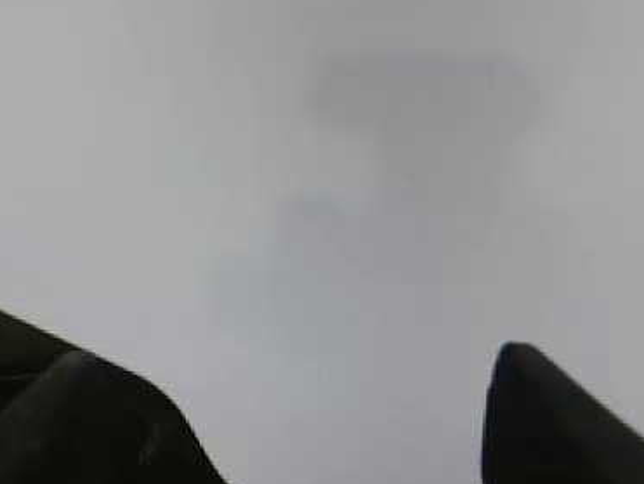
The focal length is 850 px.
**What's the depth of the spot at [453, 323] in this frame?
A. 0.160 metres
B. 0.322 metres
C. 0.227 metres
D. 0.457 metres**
B

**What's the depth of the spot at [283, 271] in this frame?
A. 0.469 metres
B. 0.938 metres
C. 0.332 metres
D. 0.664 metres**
C

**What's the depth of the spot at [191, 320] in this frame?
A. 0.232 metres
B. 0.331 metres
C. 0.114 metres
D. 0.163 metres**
B

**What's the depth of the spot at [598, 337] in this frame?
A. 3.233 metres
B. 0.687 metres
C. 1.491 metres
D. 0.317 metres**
D

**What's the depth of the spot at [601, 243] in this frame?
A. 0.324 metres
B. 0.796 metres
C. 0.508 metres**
A

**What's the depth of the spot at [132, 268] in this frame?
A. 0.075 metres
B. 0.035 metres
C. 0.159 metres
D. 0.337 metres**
D

